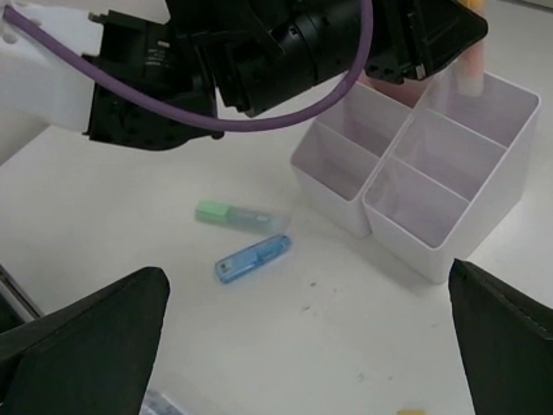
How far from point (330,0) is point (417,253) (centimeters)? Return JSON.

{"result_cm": 24}

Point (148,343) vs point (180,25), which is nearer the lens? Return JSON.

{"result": "point (148,343)"}

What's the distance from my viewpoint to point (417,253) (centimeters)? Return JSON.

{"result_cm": 46}

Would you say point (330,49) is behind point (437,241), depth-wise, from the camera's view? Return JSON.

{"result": false}

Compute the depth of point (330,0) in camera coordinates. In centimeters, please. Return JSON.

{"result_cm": 33}

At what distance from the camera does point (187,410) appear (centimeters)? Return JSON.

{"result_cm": 49}

